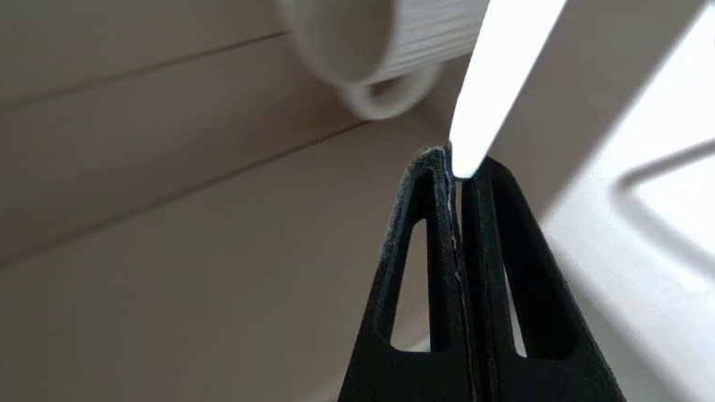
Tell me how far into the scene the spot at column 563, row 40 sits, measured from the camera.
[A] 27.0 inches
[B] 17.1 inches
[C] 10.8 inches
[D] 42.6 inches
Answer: C
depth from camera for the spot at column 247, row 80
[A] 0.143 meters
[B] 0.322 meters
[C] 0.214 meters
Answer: B
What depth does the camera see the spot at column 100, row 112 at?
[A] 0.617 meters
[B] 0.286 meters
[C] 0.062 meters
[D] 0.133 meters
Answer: B
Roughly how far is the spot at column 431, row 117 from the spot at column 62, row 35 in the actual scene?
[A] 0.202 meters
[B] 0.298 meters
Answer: A
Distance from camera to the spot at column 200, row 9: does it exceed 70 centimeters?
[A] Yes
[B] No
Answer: B
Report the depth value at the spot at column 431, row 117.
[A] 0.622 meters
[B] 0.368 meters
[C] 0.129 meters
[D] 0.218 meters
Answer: B
